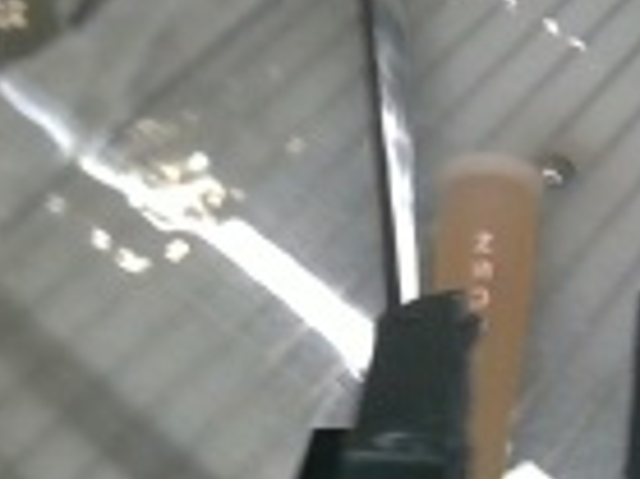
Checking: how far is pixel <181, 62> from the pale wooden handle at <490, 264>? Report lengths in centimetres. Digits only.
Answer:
8.3
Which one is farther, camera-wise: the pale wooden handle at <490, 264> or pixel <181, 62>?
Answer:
pixel <181, 62>
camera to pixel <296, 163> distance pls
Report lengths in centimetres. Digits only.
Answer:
20.8
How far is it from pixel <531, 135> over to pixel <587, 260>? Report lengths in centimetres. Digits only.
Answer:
3.1
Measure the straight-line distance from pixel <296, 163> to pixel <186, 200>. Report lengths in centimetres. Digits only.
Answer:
2.3
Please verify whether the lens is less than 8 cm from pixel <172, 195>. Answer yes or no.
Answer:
No.
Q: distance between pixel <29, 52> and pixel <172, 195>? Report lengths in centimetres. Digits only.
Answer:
4.4
